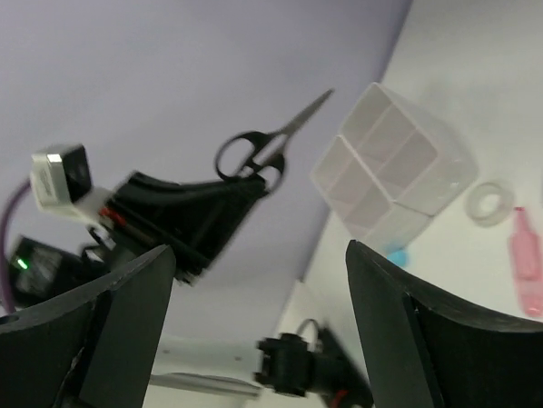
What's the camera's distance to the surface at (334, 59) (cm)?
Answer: 76.6 centimetres
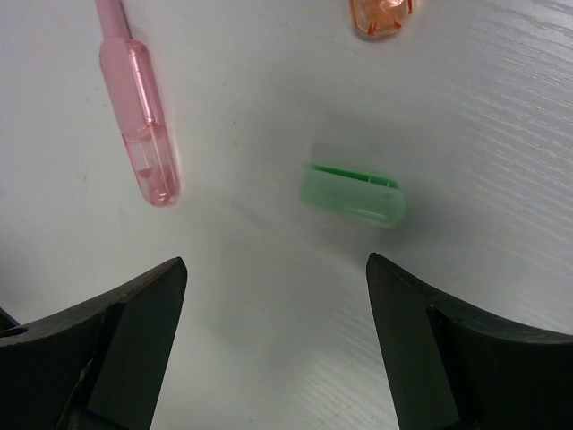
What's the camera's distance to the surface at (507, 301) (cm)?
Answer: 14.1 centimetres
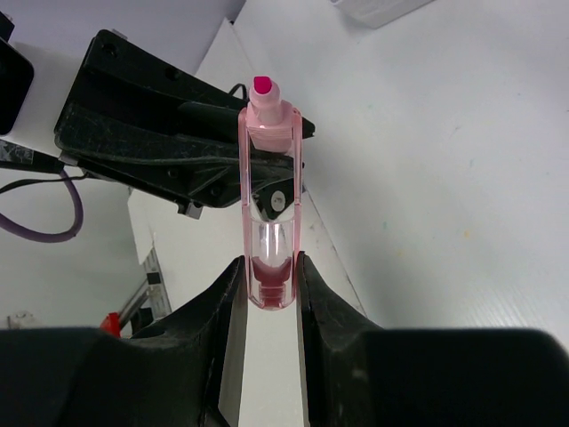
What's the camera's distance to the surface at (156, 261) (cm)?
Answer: 80.4 centimetres
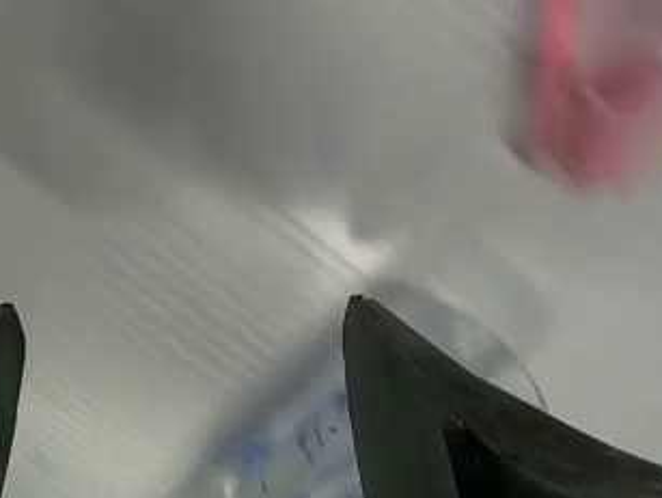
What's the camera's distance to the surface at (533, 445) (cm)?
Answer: 8.9 centimetres
